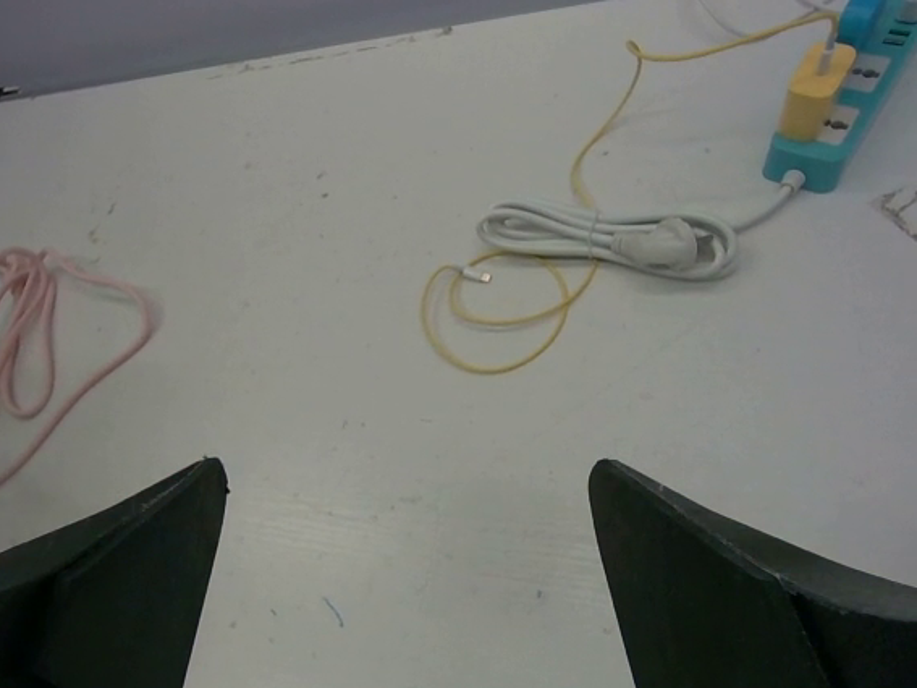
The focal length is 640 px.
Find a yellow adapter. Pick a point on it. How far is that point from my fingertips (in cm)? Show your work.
Where the fingertips would meet: at (406, 475), depth ≈ 14.9 cm
Yellow adapter: at (820, 78), depth ≈ 39.4 cm
Forward = object depth − fingertip depth = 39.4 − 14.9 = 24.5 cm
Right of the fingertips ≈ 25.7 cm
Down from the fingertips ≈ -21.8 cm
Straight-line distance = √(forward² + right² + down²) = √(24.5² + 25.7² + (-21.8)²) = 41.7 cm
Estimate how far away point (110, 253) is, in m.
0.640
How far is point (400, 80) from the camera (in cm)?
61.7
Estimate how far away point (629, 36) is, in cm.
55.3
